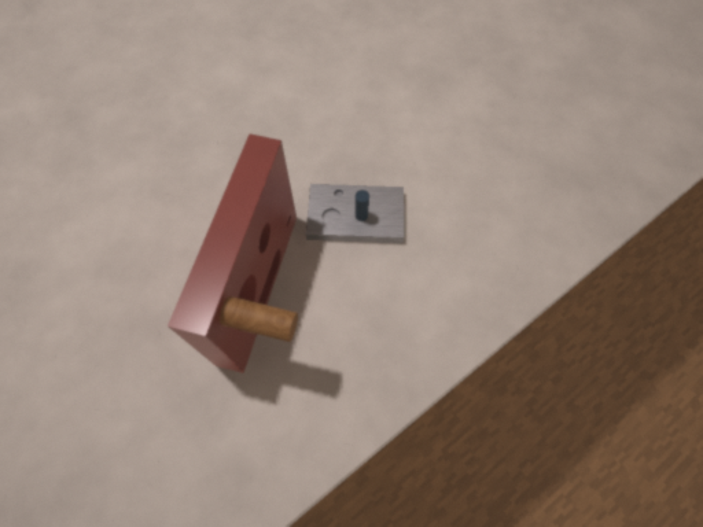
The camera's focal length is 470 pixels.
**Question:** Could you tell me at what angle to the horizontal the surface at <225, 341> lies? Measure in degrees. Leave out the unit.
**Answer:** 90

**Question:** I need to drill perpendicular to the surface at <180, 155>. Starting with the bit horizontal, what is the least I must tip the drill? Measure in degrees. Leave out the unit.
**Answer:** 90

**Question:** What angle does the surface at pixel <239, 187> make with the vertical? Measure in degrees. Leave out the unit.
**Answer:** 90

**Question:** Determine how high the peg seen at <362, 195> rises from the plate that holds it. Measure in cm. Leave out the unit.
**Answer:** 4

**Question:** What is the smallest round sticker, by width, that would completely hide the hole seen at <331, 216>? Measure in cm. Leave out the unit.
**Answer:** 2

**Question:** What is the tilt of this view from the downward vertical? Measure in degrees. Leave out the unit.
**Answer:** 24

